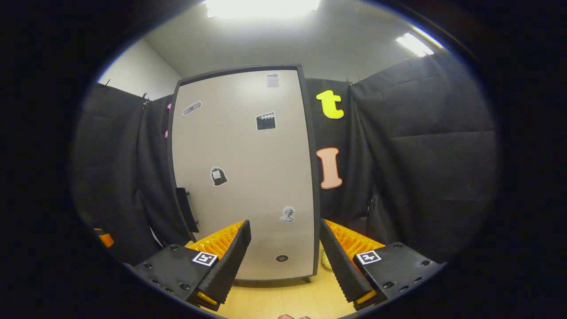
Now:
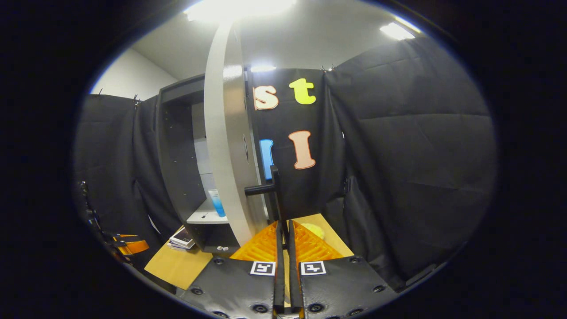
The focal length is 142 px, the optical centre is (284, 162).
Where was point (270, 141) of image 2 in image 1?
hidden
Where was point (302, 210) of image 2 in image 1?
hidden
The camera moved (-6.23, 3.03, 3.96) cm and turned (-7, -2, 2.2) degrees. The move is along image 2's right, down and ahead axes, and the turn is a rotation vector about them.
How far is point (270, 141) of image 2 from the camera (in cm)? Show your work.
In image 1: hidden, so can't triangulate
Depth by eye ≈ 88.6 cm
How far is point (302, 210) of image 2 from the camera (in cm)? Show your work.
In image 1: hidden, so can't triangulate
Depth by eye ≈ 101.7 cm
